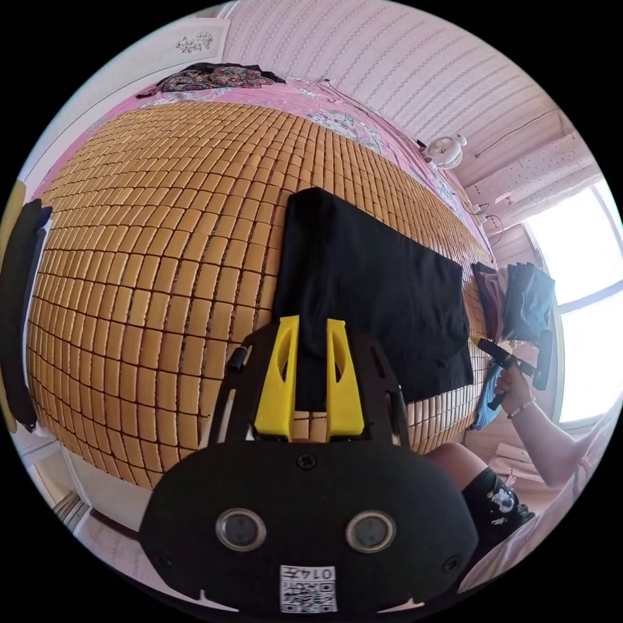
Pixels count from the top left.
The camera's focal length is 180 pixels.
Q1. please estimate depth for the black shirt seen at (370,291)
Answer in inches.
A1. Around 10.3 inches

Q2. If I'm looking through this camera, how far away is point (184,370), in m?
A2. Around 0.152 metres

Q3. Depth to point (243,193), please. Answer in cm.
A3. Around 21.9 centimetres

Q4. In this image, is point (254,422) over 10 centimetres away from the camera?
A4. No

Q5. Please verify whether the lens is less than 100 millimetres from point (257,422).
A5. Yes

